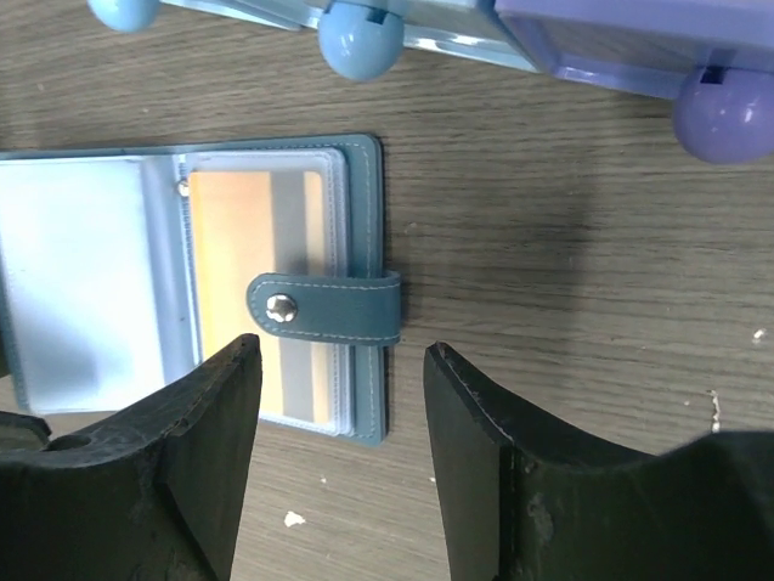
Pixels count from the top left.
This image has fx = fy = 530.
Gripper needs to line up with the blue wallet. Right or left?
left

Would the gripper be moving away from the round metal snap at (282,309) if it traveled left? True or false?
False

